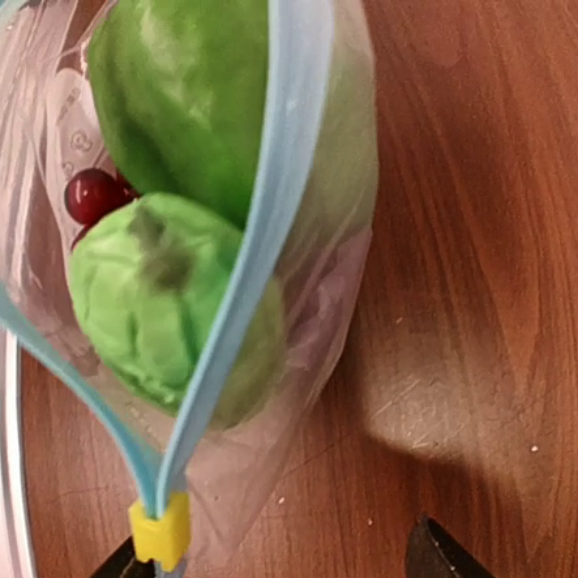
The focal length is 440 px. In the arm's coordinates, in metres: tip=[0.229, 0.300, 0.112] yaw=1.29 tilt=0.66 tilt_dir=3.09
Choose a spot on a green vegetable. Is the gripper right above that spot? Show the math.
Green vegetable: at (176, 65)
Going straight down, the gripper lands at: (323, 481)
Offset right in the image ≈ -0.017 m
Offset up in the image ≈ 0.107 m
Image right, in the arm's axes = (cos(yaw), sin(yaw)) = (cos(1.29), sin(1.29)) = (0.277, 0.961)
Image up, in the arm's axes = (-sin(yaw), cos(yaw)) = (-0.961, 0.277)
Move = offset right × image right + offset up × image up = -0.017 × (0.277, 0.961) + 0.107 × (-0.961, 0.277) = (-0.108, 0.013) m
New position = tip + move = (0.229, 0.300) + (-0.108, 0.013) = (0.121, 0.313) m
Distance to move = √((-0.108)² + 0.013²) = 0.109 m
Lined up (within 0.02 m)? 0.109 ≥ 0.02, so no
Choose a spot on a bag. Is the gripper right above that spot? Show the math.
Bag: at (12, 124)
Going straight down, the gripper lands at: (323, 481)
Offset right in the image ≈ -0.214 m
Offset up in the image ≈ 0.230 m
Image right, in the arm's axes = (cos(yaw), sin(yaw)) = (cos(1.29), sin(1.29)) = (0.277, 0.961)
Image up, in the arm's axes = (-sin(yaw), cos(yaw)) = (-0.961, 0.277)
Move = offset right × image right + offset up × image up = -0.214 × (0.277, 0.961) + 0.230 × (-0.961, 0.277) = (-0.280, -0.142) m
New position = tip + move = (0.229, 0.300) + (-0.280, -0.142) = (-0.051, 0.158) m
Distance to move = √((-0.280)² + (-0.142)²) = 0.314 m
Lined up (within 0.02 m)? 0.314 ≥ 0.02, so no
